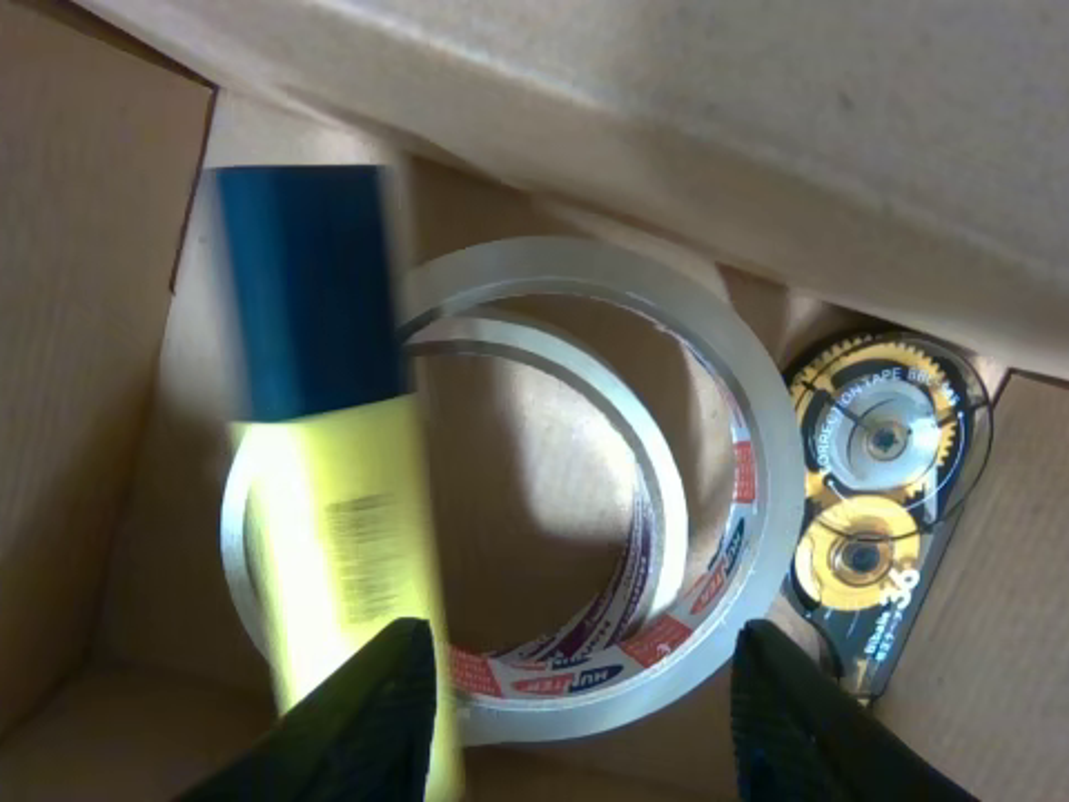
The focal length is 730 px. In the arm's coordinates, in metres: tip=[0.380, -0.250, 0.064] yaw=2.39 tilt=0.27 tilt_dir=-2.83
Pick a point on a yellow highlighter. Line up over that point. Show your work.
Yellow highlighter: at (332, 442)
Where the gripper would land: (533, 484)
Offset right in the image ≈ -0.032 m
Offset up in the image ≈ 0.024 m
Image right, in the arm's axes = (cos(yaw), sin(yaw)) = (cos(2.39), sin(2.39)) = (-0.731, 0.683)
Image up, in the arm's axes = (-sin(yaw), cos(yaw)) = (-0.683, -0.731)
Move = offset right · image right + offset up · image up = -0.032 · (-0.731, 0.683) + 0.024 · (-0.683, -0.731) = (0.007, -0.039) m
New position = tip + move = (0.380, -0.250) + (0.007, -0.039) = (0.387, -0.289) m
Length of the move = √(0.007² + (-0.039)²) = 0.040 m
Lined up before moving (within 0.02 m)? 0.040 ≥ 0.02, so no
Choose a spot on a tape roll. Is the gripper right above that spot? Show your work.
Tape roll: at (531, 700)
Where the gripper would land: (533, 484)
Offset right in the image ≈ -0.003 m
Offset up in the image ≈ -0.030 m
Image right, in the arm's axes = (cos(yaw), sin(yaw)) = (cos(2.39), sin(2.39)) = (-0.731, 0.683)
Image up, in the arm's axes = (-sin(yaw), cos(yaw)) = (-0.683, -0.731)
Move = offset right · image right + offset up · image up = -0.003 · (-0.731, 0.683) + (-0.030) · (-0.683, -0.731) = (0.023, 0.020) m
New position = tip + move = (0.380, -0.250) + (0.023, 0.020) = (0.403, -0.230) m
Length of the move = √(0.023² + 0.020²) = 0.030 m
Lined up (within 0.02 m)? 0.030 ≥ 0.02, so no
